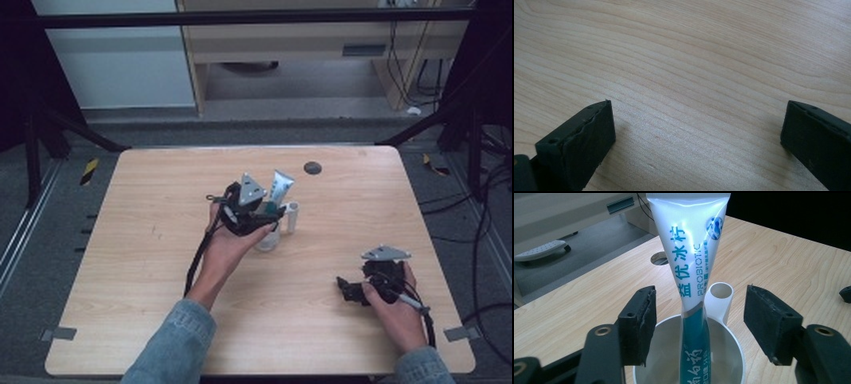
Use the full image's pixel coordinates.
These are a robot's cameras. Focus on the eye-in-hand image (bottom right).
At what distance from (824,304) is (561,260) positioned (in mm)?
1798

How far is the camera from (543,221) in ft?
3.314

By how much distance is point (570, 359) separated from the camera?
6.2 centimetres

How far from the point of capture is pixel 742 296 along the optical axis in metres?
0.276

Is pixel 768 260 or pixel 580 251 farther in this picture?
pixel 580 251

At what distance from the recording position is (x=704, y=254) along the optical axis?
0.093 m

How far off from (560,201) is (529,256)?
2.319 ft

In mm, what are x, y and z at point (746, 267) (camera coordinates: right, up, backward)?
(120, 40, -323)

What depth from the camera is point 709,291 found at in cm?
15.6

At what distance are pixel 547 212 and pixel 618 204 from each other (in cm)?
44.6

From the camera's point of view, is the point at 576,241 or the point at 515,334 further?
the point at 576,241

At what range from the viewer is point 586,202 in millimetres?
1110

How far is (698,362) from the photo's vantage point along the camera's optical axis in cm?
11.6

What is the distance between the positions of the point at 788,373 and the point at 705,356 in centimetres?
13.4

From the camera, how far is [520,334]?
0.264m

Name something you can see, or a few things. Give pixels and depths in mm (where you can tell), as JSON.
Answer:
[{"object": "small white open cylinder", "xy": [720, 297]}, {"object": "white cup", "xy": [730, 352], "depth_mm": 133}]

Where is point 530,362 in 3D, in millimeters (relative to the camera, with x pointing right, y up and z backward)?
(-47, -23, -53)

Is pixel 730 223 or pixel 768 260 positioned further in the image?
pixel 730 223
